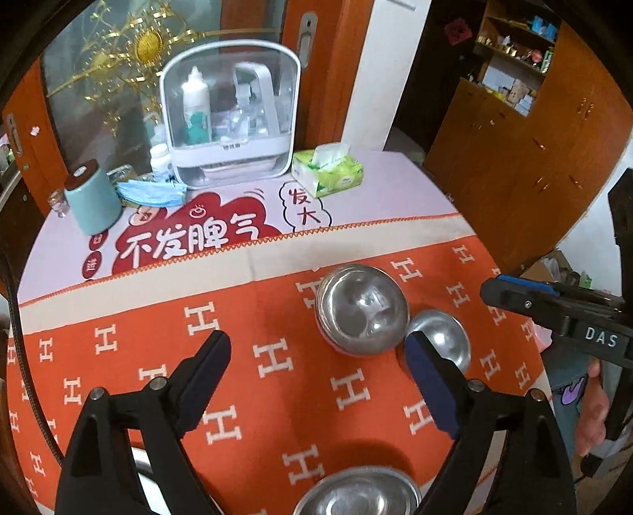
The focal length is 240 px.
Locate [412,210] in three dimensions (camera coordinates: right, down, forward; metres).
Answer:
(0.227, -0.136, 0.522)

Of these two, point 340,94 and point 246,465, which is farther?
point 340,94

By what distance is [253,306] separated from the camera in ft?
1.112

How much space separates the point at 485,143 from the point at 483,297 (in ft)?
6.415

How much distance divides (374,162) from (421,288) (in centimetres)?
39.9

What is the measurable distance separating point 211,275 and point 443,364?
1.134ft

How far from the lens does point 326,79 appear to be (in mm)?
456

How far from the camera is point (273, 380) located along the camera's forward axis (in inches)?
11.18

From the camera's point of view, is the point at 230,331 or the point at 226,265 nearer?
the point at 230,331

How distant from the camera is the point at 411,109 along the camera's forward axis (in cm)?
232.3

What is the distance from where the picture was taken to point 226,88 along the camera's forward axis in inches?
13.49

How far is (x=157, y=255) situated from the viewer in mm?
361

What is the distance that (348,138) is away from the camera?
0.623m

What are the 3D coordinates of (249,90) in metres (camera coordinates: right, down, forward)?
(-0.121, -0.330, 0.352)

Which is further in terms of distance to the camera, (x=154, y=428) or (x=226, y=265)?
(x=226, y=265)

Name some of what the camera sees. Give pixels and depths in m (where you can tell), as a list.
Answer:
- steel deep plate (356, 491)
- blue mask (150, 192): 0.395 m
- green tissue pack (328, 170): 0.466 m
- smaller steel bowl (443, 345): 0.299 m
- large steel bowl (362, 313): 0.321 m
- wooden cabinet (514, 178): 1.203 m

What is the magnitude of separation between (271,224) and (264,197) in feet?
0.254

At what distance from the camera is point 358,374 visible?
0.996 ft
